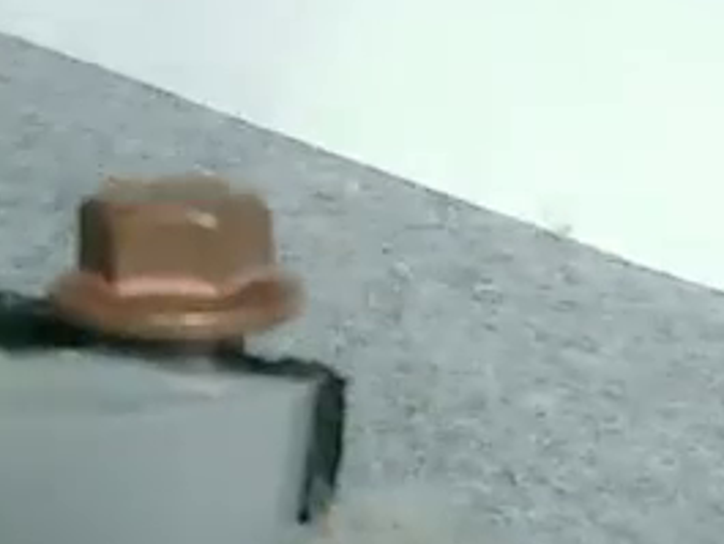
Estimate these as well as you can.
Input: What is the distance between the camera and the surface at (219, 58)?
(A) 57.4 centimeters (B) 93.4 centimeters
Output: (A) 57.4 centimeters
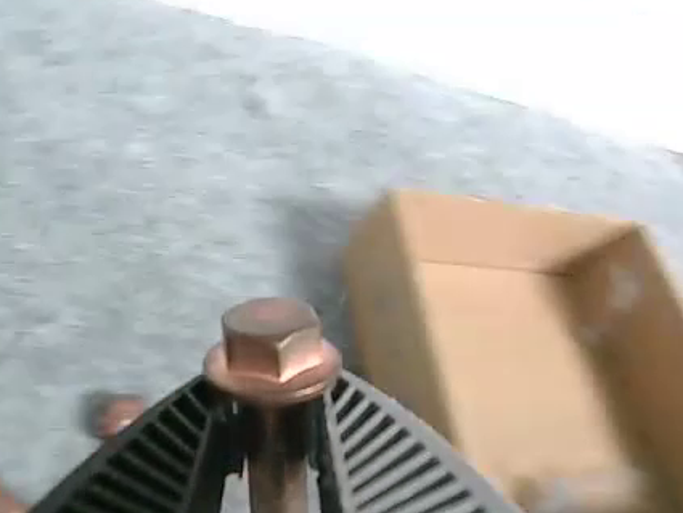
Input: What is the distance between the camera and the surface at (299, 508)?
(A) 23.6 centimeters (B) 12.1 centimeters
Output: (B) 12.1 centimeters
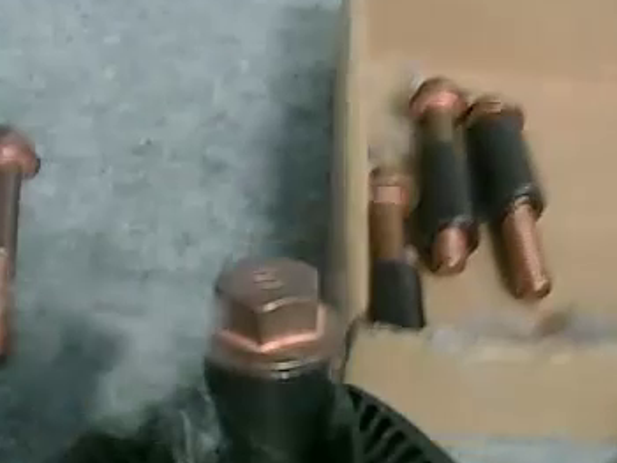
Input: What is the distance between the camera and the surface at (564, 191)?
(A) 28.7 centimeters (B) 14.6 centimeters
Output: (A) 28.7 centimeters
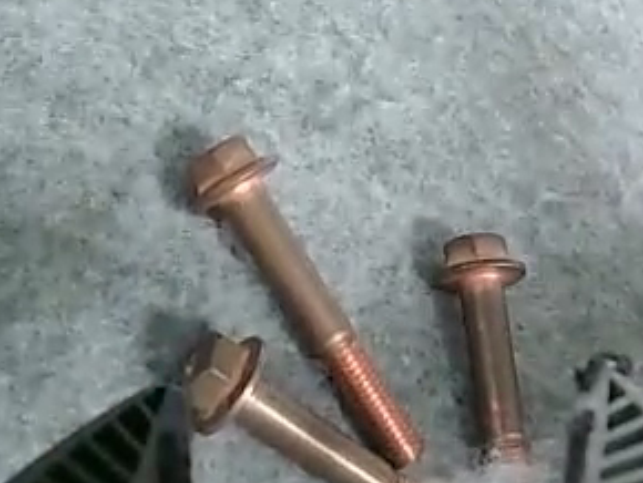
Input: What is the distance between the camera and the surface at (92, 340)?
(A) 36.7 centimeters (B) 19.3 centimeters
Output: (B) 19.3 centimeters
